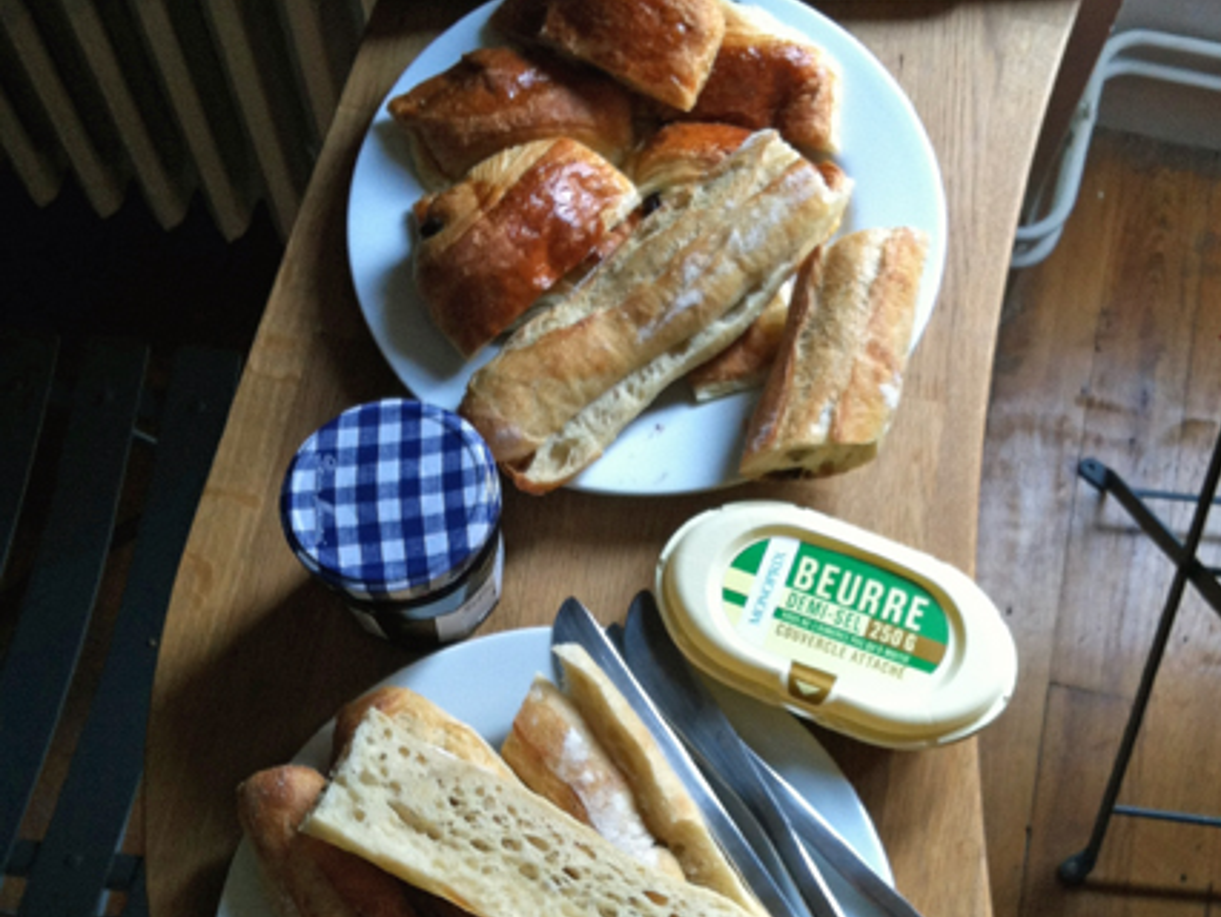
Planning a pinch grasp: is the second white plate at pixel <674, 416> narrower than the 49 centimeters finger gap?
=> Yes
